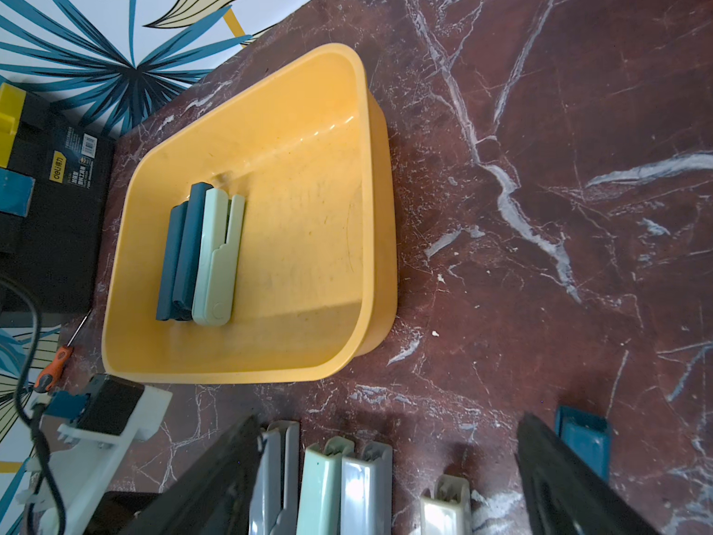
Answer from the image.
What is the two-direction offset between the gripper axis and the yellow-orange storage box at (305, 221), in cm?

8.7 centimeters left, then 3.1 centimeters down

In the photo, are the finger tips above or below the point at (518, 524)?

above

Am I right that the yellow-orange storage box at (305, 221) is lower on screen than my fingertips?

no

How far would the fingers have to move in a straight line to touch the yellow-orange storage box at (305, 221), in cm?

26.0 centimeters

